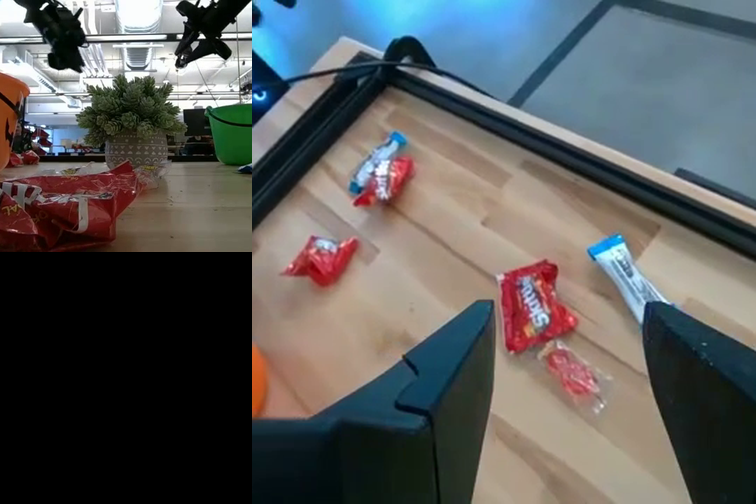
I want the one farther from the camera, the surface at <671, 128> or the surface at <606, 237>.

The surface at <671, 128>.

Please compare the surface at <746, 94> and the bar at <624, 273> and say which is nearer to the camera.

The bar at <624, 273>.

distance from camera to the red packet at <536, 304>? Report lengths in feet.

About 1.3 feet.

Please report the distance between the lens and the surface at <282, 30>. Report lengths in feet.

About 9.4 feet.

